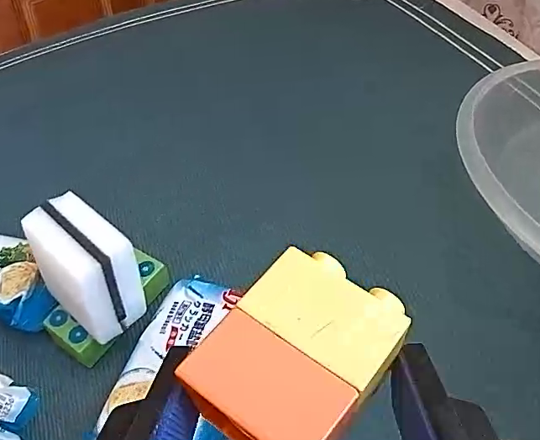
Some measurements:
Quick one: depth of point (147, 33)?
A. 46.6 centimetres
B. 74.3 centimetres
A.
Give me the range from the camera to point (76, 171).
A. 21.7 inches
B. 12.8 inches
B.
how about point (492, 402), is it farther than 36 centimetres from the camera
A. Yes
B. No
B.
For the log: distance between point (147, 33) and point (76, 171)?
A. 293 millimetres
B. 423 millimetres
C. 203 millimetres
C.
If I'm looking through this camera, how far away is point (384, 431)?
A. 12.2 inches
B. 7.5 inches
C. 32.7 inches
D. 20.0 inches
B.
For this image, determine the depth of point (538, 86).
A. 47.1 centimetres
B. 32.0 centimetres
B.
